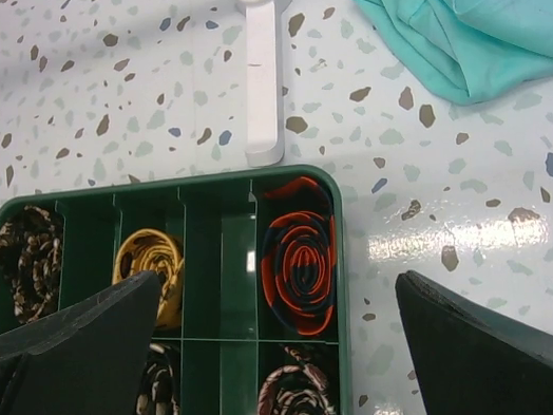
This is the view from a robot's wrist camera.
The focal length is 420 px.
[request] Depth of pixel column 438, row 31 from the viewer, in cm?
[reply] 33.3
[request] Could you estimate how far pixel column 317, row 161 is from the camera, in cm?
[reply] 37.1
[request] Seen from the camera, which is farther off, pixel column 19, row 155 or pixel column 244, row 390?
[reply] pixel column 19, row 155
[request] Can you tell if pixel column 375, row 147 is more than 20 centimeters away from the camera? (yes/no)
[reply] yes
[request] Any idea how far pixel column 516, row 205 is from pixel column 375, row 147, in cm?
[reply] 11.9
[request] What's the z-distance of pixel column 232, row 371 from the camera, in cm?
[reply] 34.7
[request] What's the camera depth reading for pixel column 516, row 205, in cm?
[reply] 31.3
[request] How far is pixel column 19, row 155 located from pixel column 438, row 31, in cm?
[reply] 46.2
